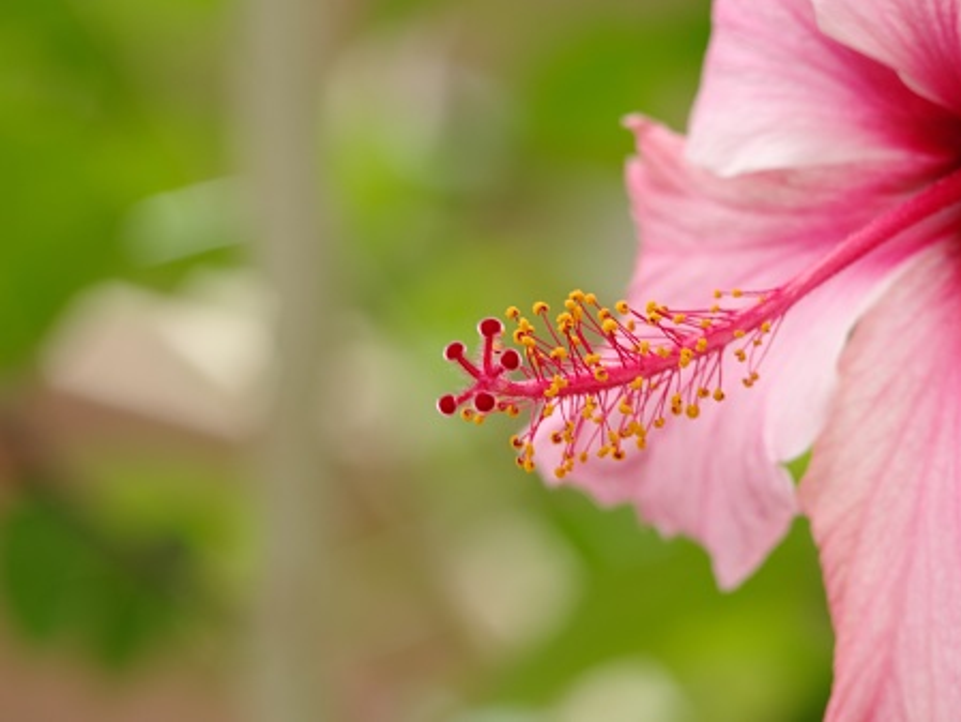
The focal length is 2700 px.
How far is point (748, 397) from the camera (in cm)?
30.1
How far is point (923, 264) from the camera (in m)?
0.29
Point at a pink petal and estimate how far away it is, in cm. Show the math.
Position in the image: (799, 365)
Edge pixels: (722, 583), (756, 176)
Span in the image = sqrt((756 - 722)^2 + (583 - 176)^2) = 408 px
Actual span ≈ 4.6 cm
Depth = focal length * actual span / span in the image = 2700 * 4.6 / 408 = 30.4 cm
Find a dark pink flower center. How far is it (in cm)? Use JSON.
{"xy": [664, 341], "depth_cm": 29.4}
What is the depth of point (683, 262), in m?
0.31
